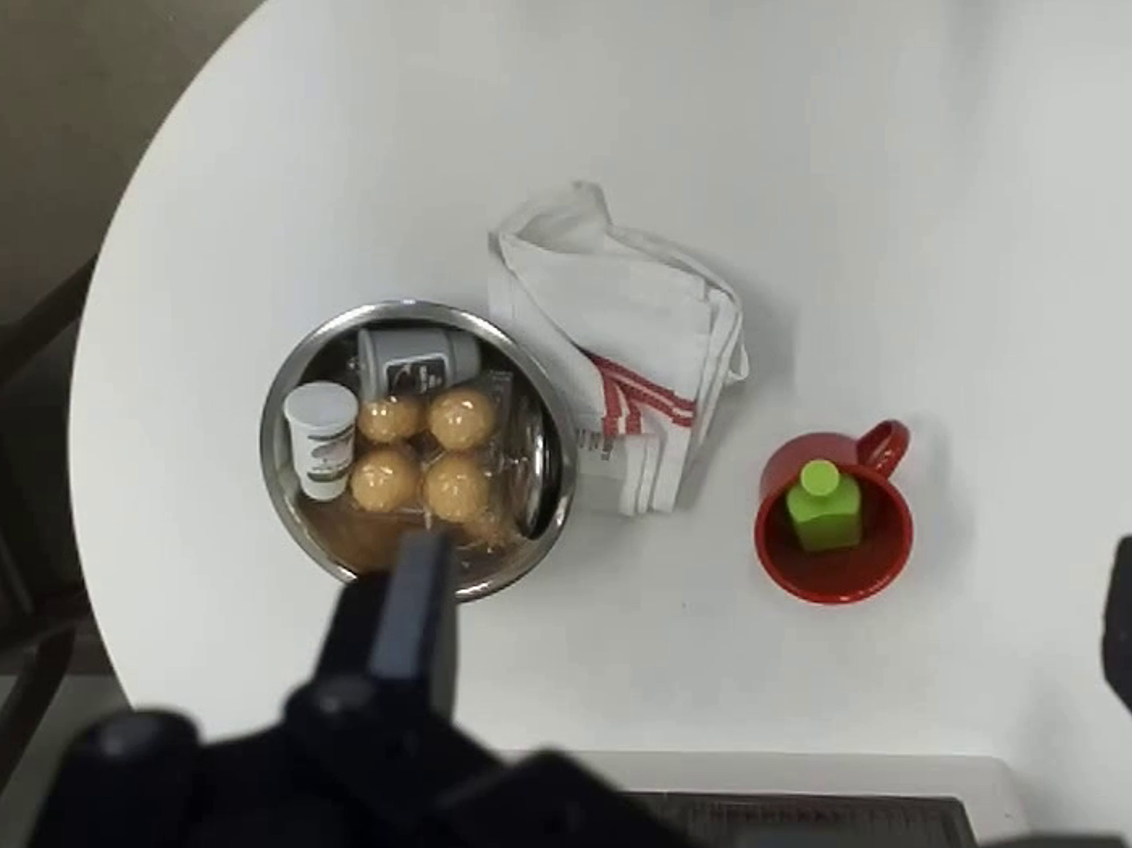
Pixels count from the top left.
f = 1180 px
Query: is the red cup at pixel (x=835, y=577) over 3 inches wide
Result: yes
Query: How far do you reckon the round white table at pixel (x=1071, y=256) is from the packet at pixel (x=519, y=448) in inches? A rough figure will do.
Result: 14
